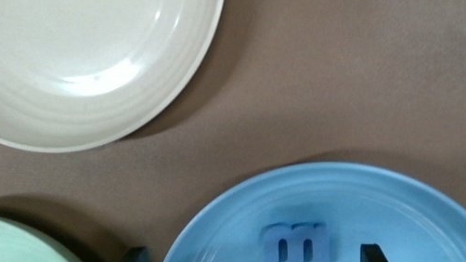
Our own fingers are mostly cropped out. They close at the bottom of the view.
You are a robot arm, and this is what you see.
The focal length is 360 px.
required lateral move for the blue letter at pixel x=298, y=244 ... right
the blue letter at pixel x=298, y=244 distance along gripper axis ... 33 millimeters
